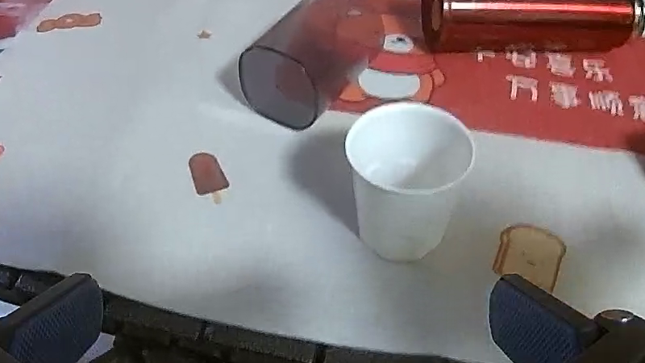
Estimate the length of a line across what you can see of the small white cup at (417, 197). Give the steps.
Physical span ≈ 8.5 cm
Edge pixels: (401, 102), (427, 254)
Span in pixels = √((427 − 401)² + (254 − 102)²) = 154 px
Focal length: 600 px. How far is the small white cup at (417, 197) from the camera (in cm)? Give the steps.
Depth = focal length × physical span ÷ span in pixels = 600 × 8.5 ÷ 154 = 33.1 cm
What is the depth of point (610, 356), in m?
0.081
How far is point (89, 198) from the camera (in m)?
0.364
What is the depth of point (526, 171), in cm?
38.0
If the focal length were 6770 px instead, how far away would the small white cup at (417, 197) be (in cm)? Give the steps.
Depth = focal length × physical span ÷ span in pixels = 6770 × 8.5 ÷ 154 = 373.7 cm
